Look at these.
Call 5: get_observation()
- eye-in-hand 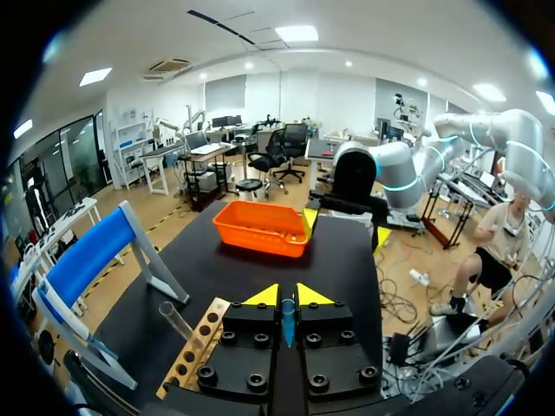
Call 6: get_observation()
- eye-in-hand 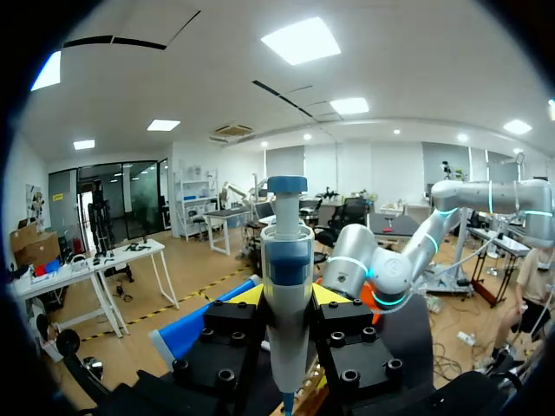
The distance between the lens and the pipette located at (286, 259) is 0.09 meters.
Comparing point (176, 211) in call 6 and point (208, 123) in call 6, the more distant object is point (176, 211) in call 6.
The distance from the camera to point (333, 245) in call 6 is 2.24 meters.
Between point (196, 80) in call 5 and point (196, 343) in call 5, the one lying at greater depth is point (196, 80) in call 5.
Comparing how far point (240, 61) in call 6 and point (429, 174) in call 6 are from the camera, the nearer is point (240, 61) in call 6.
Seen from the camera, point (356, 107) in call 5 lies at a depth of 4.03 meters.
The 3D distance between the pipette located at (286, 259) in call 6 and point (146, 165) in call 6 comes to 6.24 meters.
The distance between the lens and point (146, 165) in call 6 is 4.30 meters.
